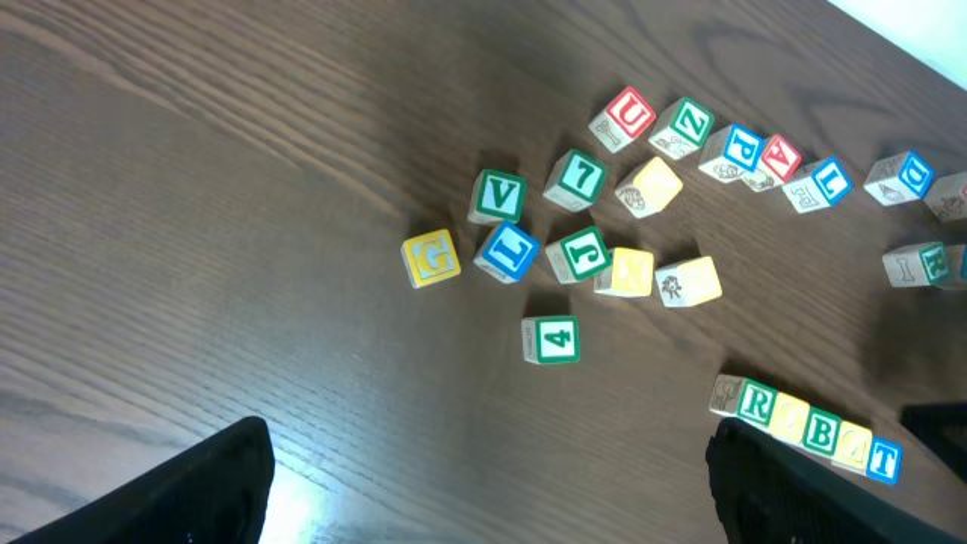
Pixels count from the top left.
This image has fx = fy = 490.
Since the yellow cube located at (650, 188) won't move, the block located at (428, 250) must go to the right in the image to meet it.
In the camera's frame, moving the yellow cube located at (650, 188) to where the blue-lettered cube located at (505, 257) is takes 104 mm to the left, 50 mm down and 28 mm back.
